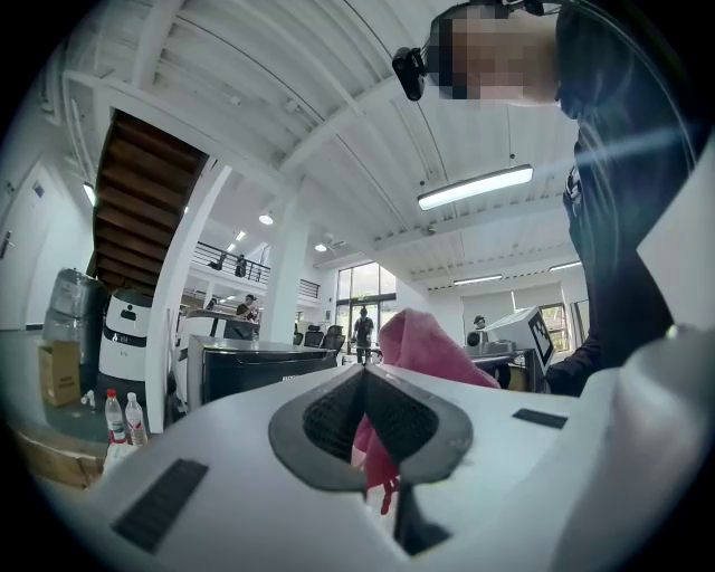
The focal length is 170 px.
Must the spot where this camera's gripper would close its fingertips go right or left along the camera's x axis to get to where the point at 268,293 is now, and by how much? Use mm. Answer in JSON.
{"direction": "left", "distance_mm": 850}

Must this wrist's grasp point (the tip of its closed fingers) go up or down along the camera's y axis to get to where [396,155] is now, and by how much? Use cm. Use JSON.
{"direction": "up", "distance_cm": 131.6}

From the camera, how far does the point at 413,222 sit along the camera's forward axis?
8.057 ft

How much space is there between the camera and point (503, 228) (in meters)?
2.288

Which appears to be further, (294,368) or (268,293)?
(268,293)

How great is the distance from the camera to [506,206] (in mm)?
1787

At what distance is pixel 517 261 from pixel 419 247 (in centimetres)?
244.8

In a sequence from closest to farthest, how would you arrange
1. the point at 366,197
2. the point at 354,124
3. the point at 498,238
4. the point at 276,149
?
the point at 354,124 < the point at 276,149 < the point at 366,197 < the point at 498,238

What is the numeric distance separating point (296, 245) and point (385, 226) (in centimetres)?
155.3

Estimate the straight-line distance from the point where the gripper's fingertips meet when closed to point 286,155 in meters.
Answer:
1.999

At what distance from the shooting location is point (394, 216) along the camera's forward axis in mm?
2351

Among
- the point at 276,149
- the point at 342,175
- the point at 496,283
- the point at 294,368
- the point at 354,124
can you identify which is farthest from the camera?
the point at 496,283

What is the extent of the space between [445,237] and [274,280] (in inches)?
107.77

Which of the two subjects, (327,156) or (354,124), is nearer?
(354,124)

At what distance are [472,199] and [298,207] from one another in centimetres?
213.1

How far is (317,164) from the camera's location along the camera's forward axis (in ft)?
5.182

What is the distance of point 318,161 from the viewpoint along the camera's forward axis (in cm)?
153.8

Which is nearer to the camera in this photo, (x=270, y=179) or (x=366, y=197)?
(x=270, y=179)

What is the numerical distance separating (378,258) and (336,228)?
3.752 ft

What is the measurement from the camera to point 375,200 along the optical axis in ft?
6.836

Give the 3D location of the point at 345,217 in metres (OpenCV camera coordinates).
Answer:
(-0.227, -0.923, 2.333)

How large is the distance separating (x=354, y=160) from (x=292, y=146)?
65.3 centimetres

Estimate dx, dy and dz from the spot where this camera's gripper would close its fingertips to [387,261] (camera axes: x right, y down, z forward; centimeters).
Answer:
(51.3, -44.7, 328.3)

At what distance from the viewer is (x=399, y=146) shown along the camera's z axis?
1.347 meters

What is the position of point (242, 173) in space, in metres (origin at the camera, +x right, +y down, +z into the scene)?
(-1.188, -1.080, 1.313)

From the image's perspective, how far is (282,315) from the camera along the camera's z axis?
1323 mm

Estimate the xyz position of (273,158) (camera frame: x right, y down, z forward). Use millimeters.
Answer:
(-892, -1246, 1363)
